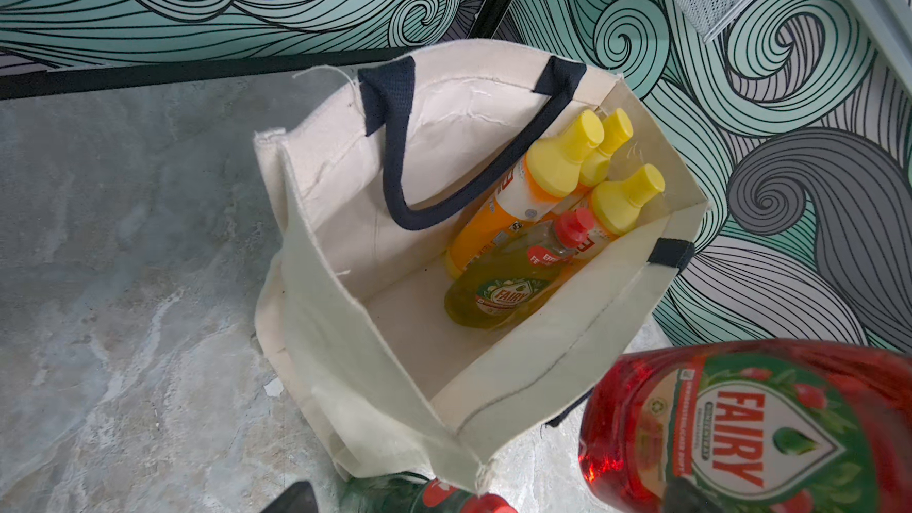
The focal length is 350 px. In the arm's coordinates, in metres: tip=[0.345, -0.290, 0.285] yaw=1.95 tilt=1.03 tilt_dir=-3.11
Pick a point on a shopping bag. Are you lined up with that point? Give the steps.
Shopping bag: at (414, 391)
Spot straight below the gripper: (337, 484)
Gap right in the image ≈ -0.011 m (measured in the arm's xy plane; from this camera angle, the point appears right of the landing spot)
Gap up in the image ≈ 0.032 m
Image right, in the arm's axes = (cos(yaw), sin(yaw)) = (cos(1.95), sin(1.95)) = (-0.370, 0.929)
Image up, in the arm's axes = (-sin(yaw), cos(yaw)) = (-0.929, -0.370)
Move = gap right × image right + gap up × image up = -0.011 × (-0.370, 0.929) + 0.032 × (-0.929, -0.370) = (-0.026, -0.022) m
Target = tip + move = (0.345, -0.290) + (-0.026, -0.022) = (0.319, -0.312) m
Length of the move = √((-0.026)² + (-0.022)²) = 0.034 m
Lined up (within 0.02 m)? 0.034 ≥ 0.02, so no
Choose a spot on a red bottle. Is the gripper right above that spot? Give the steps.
Red bottle: at (833, 443)
Spot straight below the gripper: (337, 484)
Gap right in the image ≈ 0.123 m
Gap up in the image ≈ 0.014 m
Image right, in the arm's axes = (cos(yaw), sin(yaw)) = (cos(1.95), sin(1.95)) = (-0.370, 0.929)
Image up, in the arm's axes = (-sin(yaw), cos(yaw)) = (-0.929, -0.370)
Move = gap right × image right + gap up × image up = 0.123 × (-0.370, 0.929) + 0.014 × (-0.929, -0.370) = (-0.059, 0.109) m
Target = tip + move = (0.345, -0.290) + (-0.059, 0.109) = (0.286, -0.181) m
Length of the move = √((-0.059)² + 0.109²) = 0.124 m
Lined up (within 0.02 m)? 0.124 ≥ 0.02, so no
